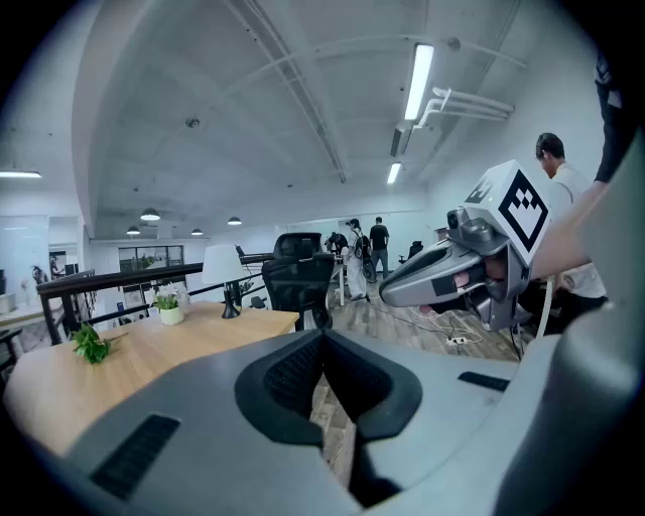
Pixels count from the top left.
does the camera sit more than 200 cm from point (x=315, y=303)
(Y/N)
N
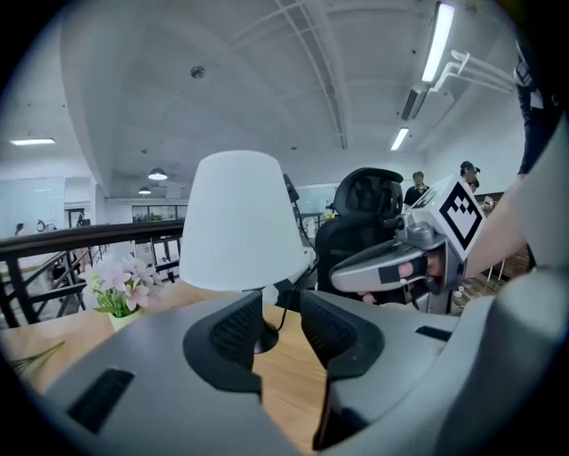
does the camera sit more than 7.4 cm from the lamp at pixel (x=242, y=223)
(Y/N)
Y
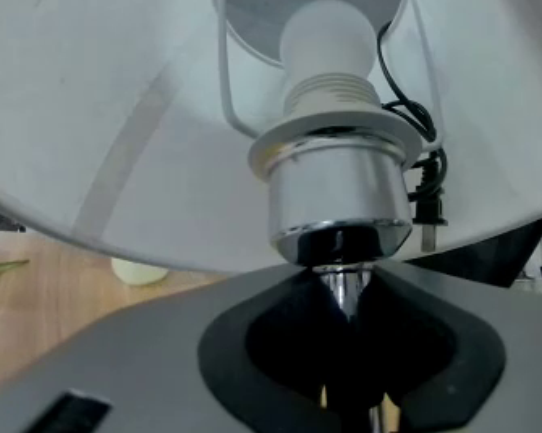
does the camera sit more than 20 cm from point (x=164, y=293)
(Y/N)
Y
